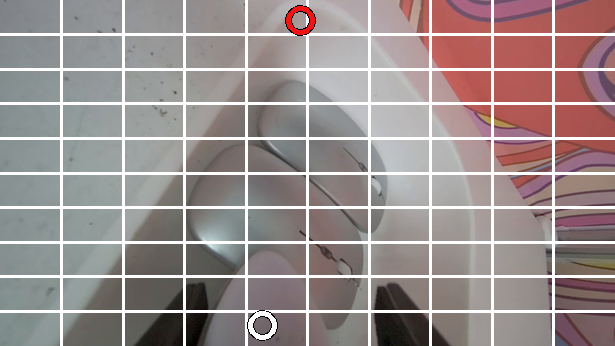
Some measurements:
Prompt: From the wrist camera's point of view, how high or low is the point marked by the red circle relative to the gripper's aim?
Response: 7.7 cm up.

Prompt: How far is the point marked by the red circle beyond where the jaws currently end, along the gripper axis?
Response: 8.7 cm.

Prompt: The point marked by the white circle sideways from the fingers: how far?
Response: 1.1 cm to the left.

